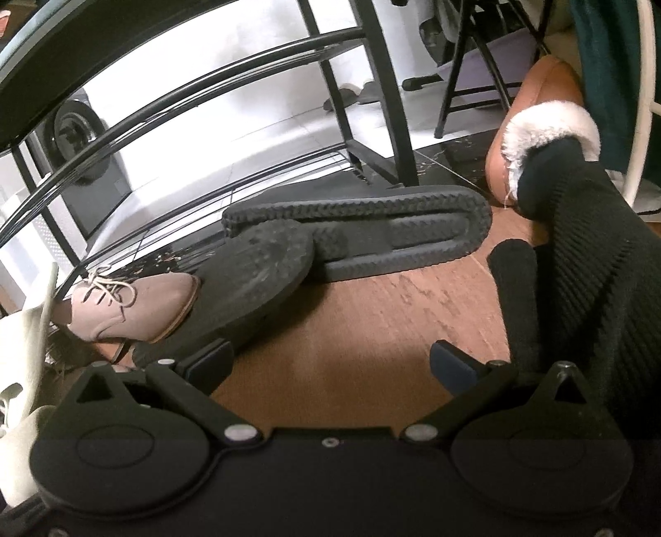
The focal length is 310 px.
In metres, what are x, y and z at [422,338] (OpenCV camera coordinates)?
(0.078, 0.057, 0.258)

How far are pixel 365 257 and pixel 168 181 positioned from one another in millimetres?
1311

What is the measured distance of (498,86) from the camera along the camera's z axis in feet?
1.260

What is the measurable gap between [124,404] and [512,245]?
317 millimetres

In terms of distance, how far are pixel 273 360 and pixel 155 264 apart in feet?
1.357

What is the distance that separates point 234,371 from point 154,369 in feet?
0.739

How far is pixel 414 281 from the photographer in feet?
1.028

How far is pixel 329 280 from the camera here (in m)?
0.343

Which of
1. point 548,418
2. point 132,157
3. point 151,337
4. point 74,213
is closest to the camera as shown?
point 548,418

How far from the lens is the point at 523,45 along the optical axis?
45.2cm

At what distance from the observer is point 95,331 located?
0.901 ft

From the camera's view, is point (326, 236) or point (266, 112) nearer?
point (326, 236)

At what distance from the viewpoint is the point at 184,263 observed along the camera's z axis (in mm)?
511

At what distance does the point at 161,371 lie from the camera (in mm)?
78

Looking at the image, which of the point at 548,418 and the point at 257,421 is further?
the point at 257,421

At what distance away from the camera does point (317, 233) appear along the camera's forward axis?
0.288 meters

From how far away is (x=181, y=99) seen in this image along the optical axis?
0.843ft

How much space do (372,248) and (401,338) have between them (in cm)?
9.9

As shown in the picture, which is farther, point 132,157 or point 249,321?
point 132,157

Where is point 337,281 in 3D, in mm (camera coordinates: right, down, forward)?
(6, 9, 345)

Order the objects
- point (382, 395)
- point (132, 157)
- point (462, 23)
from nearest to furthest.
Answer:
1. point (382, 395)
2. point (462, 23)
3. point (132, 157)

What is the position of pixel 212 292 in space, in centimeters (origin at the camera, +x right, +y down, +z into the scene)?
(-11.2, 1.9, 27.3)

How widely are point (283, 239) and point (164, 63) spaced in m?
1.653
